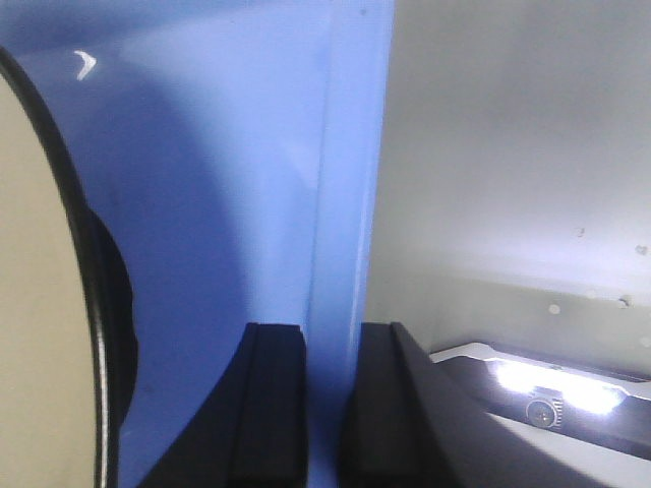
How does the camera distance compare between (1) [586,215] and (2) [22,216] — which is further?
(1) [586,215]

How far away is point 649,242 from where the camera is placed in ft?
3.175

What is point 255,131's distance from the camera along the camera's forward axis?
18.2 centimetres

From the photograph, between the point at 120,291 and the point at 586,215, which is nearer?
the point at 120,291

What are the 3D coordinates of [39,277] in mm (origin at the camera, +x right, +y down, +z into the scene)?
(-98, 17, 175)

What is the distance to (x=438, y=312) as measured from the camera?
1.076 meters

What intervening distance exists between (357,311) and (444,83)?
1001 millimetres

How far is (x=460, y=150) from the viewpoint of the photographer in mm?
1075

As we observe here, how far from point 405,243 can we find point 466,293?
6.77 inches

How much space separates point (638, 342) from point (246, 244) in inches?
38.21

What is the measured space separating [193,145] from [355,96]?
97 mm

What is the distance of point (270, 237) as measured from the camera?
186mm

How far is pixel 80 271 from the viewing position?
109mm

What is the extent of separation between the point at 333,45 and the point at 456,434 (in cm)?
9.7

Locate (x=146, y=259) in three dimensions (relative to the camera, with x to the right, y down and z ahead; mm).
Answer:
(-73, 13, 208)

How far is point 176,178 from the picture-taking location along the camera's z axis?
20.2 centimetres

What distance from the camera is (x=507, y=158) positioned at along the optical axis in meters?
1.045

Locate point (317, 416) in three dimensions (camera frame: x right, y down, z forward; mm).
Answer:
(-1, 37, 100)

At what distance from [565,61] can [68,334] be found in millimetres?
1012

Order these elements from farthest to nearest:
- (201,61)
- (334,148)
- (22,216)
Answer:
(201,61) > (22,216) > (334,148)

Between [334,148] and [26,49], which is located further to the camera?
[26,49]

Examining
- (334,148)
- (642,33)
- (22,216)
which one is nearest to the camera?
(334,148)

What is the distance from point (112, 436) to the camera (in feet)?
0.364
